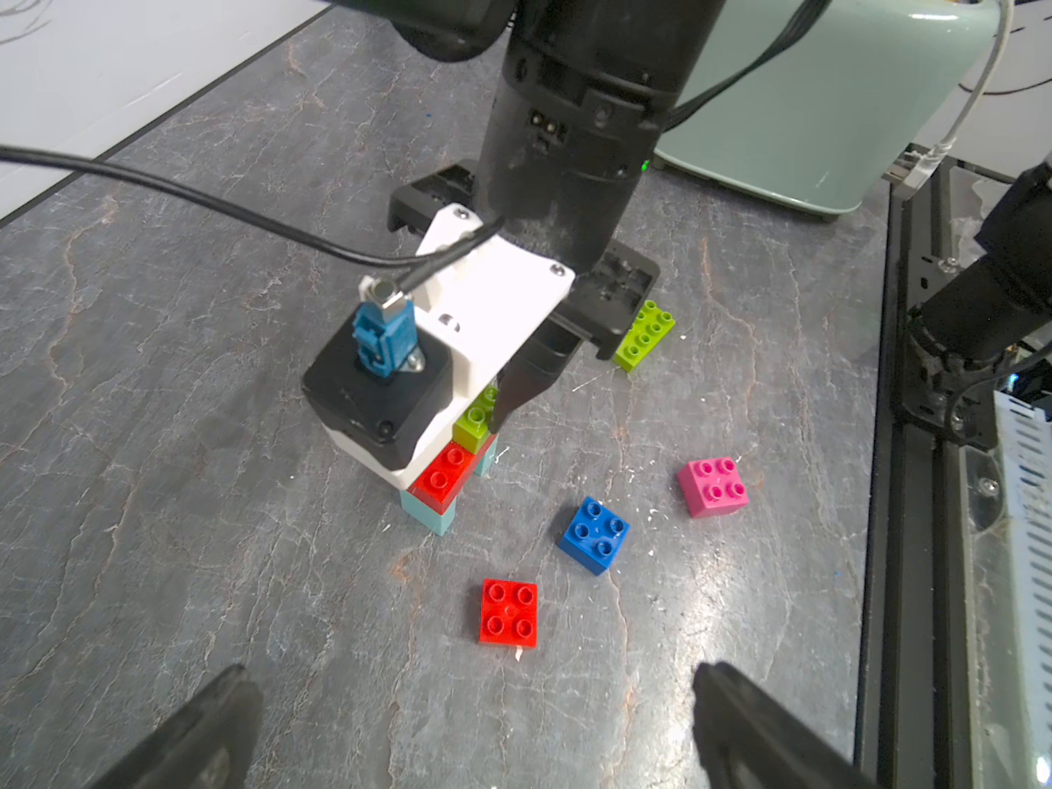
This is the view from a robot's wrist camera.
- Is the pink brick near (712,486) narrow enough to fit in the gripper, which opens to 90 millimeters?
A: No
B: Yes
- B
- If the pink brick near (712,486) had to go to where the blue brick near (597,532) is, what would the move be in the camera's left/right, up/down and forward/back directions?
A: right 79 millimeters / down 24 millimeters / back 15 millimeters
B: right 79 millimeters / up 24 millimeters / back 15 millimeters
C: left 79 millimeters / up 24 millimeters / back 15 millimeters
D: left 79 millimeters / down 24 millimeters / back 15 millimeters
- D
